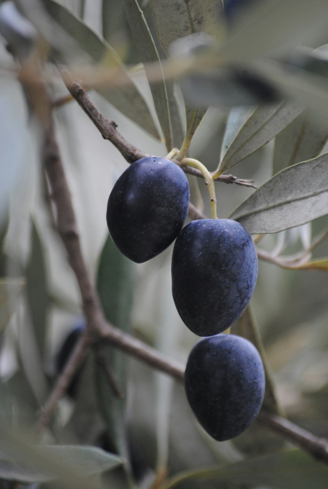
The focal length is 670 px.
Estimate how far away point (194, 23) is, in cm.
12.5
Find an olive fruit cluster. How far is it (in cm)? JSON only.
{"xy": [196, 288], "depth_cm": 12.1}
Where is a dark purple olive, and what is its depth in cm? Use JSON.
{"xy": [213, 274], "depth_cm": 12.1}
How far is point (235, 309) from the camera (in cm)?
12.4
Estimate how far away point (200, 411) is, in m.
0.142
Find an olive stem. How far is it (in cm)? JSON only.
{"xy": [207, 182], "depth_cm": 13.0}
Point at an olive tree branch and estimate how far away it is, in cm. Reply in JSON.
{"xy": [118, 138], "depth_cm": 12.9}
